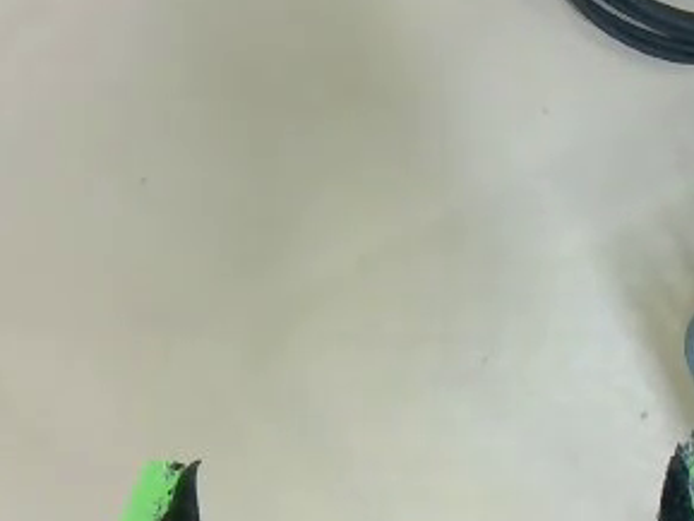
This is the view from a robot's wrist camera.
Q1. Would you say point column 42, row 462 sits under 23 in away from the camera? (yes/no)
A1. Yes

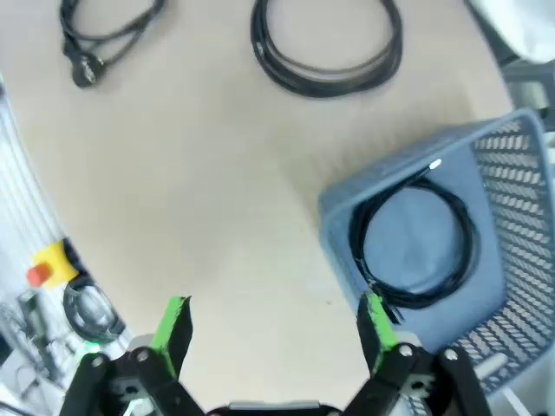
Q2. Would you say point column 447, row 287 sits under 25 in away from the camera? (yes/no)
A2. Yes

